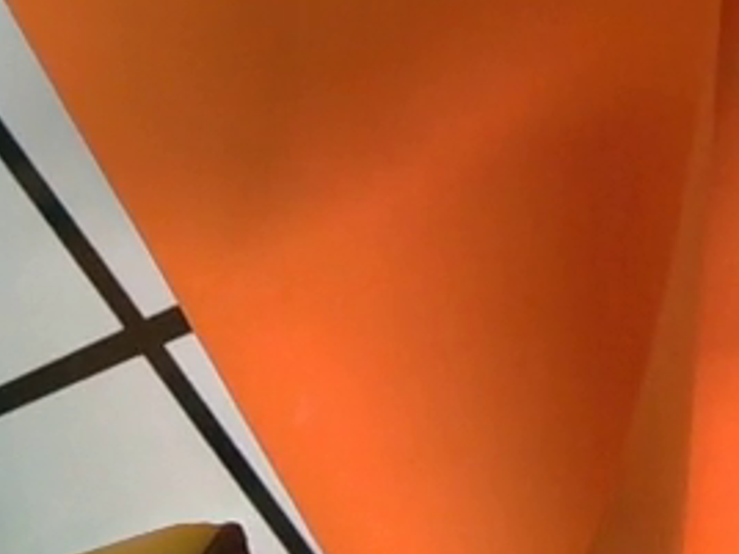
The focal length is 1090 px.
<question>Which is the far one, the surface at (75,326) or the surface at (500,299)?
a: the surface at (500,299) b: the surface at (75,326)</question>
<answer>b</answer>
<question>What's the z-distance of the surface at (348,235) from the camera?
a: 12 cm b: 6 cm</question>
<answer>a</answer>
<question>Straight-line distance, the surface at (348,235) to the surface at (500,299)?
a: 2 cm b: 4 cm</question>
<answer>a</answer>
